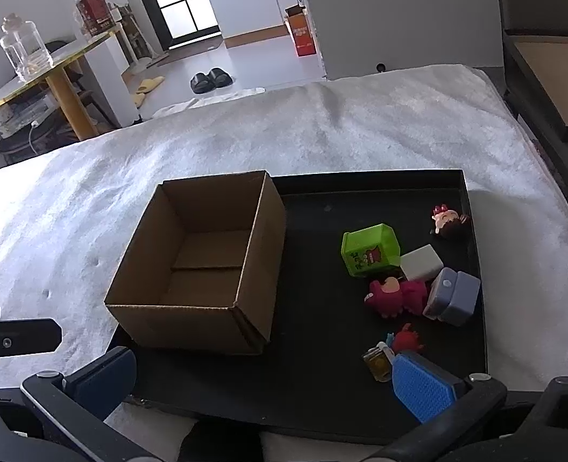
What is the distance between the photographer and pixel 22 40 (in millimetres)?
837

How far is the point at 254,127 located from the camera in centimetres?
75.1

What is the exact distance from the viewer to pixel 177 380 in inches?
15.06

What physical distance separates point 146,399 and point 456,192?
43.8 cm

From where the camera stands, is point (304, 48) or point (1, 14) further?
point (304, 48)

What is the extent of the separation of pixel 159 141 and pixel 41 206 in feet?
1.010

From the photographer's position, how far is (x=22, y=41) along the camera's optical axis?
0.838 m

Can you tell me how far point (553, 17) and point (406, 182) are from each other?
0.627 meters

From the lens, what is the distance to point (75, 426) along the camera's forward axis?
0.201 feet

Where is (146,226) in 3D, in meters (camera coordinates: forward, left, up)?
(0.452, 0.161, 0.006)

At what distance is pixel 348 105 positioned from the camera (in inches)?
28.52

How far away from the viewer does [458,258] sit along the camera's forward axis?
0.409 meters

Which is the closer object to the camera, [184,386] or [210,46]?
[184,386]

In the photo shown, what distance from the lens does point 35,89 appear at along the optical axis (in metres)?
1.490

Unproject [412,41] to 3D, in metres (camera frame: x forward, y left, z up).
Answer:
(1.499, -0.547, 0.804)

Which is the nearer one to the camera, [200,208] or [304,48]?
[200,208]

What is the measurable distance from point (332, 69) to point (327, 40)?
138 mm

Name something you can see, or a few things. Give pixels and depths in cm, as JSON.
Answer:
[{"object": "white block", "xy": [421, 263], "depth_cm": 39.7}, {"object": "green cube", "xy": [370, 249], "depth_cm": 38.6}, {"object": "black tray", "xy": [306, 385], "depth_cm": 35.3}, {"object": "lavender block", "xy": [454, 296], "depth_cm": 34.0}, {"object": "small doll", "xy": [448, 221], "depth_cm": 41.4}]
